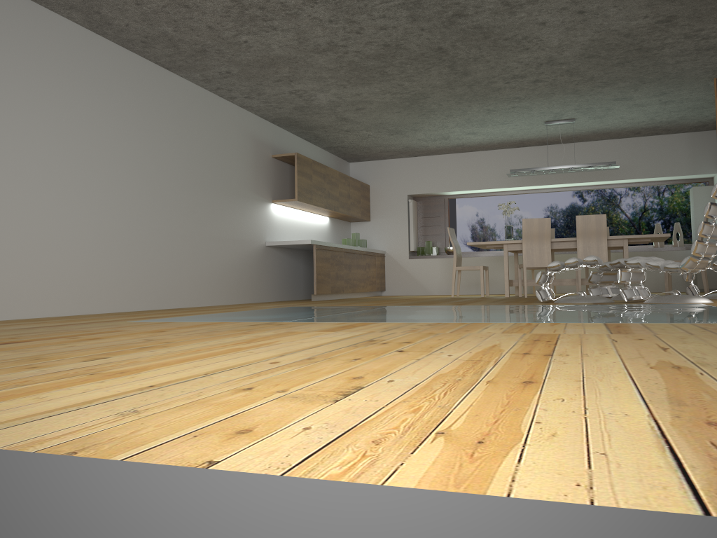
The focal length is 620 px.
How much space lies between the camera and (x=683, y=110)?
8.29 meters

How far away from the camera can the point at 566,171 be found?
28.4 ft

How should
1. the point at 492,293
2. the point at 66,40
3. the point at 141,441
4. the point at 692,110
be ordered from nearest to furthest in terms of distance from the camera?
the point at 141,441 < the point at 66,40 < the point at 692,110 < the point at 492,293

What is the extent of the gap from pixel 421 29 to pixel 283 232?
403cm

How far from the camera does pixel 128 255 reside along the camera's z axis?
5.73m

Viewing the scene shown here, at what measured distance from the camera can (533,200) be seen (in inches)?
422

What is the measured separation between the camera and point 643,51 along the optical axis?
6.12 metres

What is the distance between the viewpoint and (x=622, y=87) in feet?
23.8

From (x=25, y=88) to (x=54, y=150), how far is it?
20.0 inches

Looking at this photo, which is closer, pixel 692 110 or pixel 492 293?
pixel 692 110

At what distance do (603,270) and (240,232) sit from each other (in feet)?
13.8

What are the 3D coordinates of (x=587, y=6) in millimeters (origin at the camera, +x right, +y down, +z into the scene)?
(1876, -1999, 5094)

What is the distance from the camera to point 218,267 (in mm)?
7158

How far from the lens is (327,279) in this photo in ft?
28.1

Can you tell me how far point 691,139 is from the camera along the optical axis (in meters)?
9.55

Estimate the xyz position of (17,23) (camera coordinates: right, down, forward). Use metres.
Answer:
(-2.57, -1.71, 4.68)

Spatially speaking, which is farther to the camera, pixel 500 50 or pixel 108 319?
pixel 500 50

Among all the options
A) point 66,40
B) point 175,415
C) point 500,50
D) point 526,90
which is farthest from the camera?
point 526,90

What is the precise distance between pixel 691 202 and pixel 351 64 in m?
5.97

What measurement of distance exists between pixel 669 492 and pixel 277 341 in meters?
1.84

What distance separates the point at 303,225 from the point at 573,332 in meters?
7.15

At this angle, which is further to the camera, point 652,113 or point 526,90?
point 652,113

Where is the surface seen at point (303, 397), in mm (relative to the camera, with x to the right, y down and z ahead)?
(-103, 275, 1158)
